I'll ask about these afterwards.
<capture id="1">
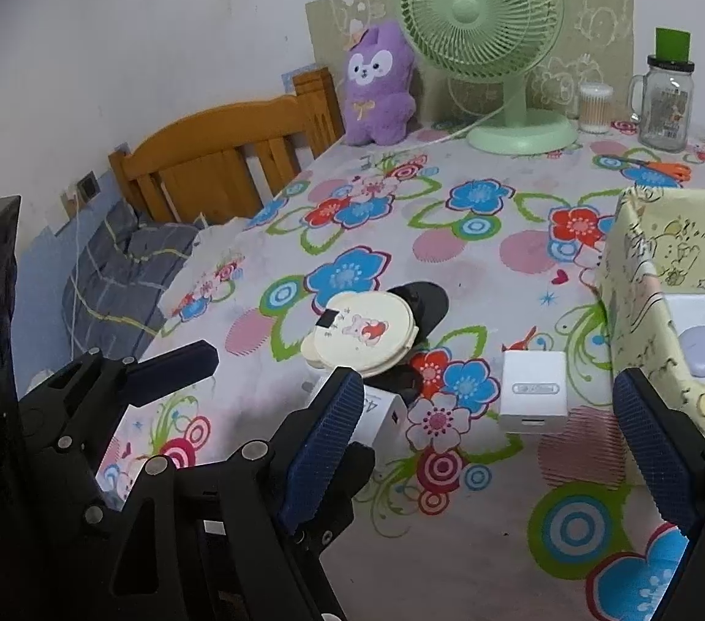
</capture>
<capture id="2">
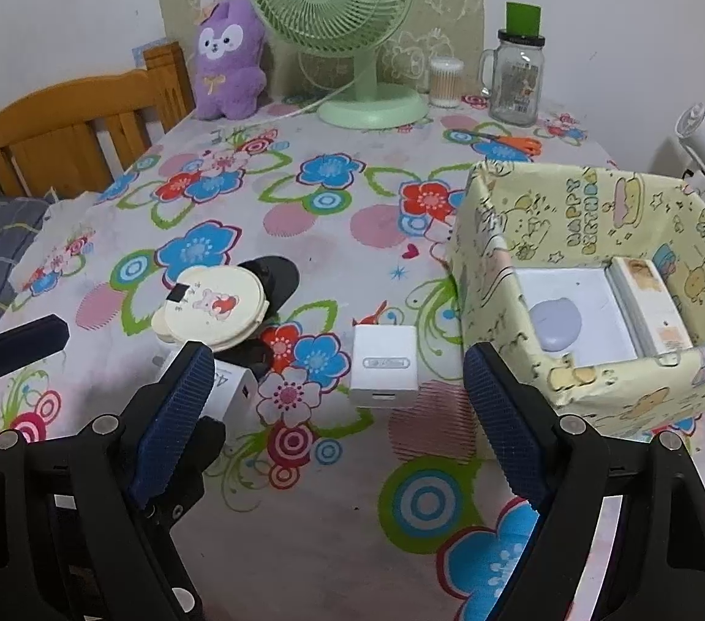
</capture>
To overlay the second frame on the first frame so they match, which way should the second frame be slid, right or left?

right

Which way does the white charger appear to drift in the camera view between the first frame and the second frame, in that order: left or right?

left

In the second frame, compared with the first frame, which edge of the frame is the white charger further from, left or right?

right

